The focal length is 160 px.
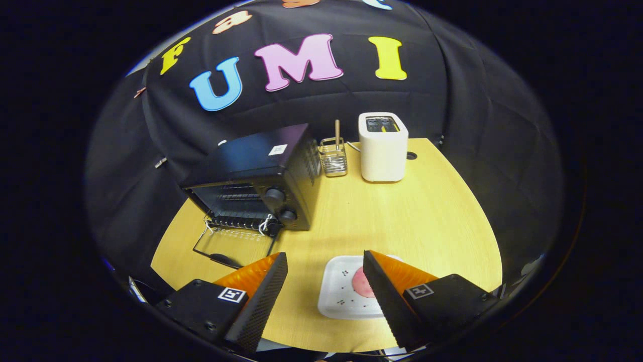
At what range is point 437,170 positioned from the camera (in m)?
0.432

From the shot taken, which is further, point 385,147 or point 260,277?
point 385,147

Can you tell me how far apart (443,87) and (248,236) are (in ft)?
3.795

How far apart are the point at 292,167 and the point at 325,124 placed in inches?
22.15

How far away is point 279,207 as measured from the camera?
1.011ft

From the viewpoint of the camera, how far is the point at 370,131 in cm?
39.0

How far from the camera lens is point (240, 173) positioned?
0.270 meters

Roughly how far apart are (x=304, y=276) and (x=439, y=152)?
2.082 feet

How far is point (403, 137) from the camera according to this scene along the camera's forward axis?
34.4cm

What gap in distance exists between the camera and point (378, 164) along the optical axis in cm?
40.7

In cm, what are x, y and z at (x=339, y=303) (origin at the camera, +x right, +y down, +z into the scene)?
(2.5, 24.0, 22.6)

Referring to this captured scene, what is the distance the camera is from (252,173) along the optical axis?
26.0 centimetres

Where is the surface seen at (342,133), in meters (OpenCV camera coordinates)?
(0.085, -0.312, 0.784)

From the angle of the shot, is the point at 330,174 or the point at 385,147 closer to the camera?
the point at 385,147

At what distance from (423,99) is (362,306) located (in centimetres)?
97.1

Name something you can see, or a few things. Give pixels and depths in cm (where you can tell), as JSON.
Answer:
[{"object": "small wire holder", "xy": [334, 160]}, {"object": "black toaster oven", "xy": [253, 176], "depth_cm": 25.6}, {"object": "white pop-up toaster", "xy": [383, 147], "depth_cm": 36.5}, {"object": "wooden table", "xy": [402, 221], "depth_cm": 33.6}, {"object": "white square plate", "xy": [344, 294], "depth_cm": 23.9}]

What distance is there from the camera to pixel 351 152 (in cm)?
59.4

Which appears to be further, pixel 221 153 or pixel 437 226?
pixel 221 153
